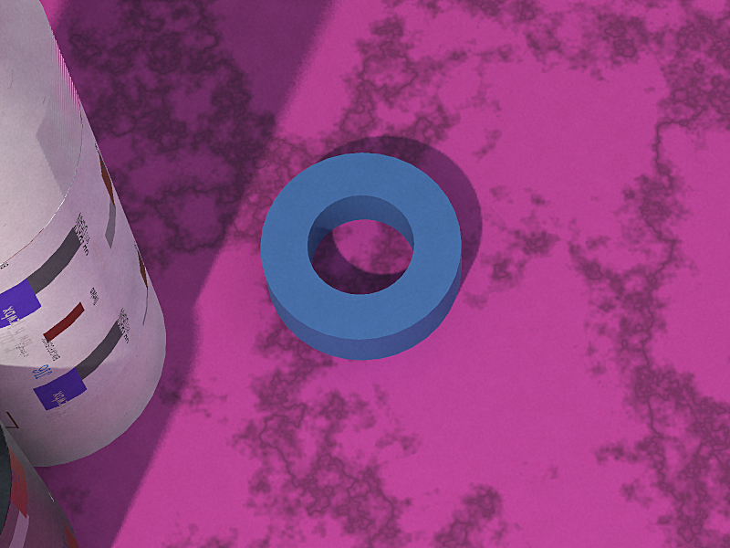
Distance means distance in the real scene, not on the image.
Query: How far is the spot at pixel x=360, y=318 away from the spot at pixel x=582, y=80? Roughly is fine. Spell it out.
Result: four inches
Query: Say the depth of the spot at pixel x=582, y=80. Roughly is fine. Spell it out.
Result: twenty-six inches
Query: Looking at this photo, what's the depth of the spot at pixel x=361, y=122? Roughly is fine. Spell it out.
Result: twenty-six inches
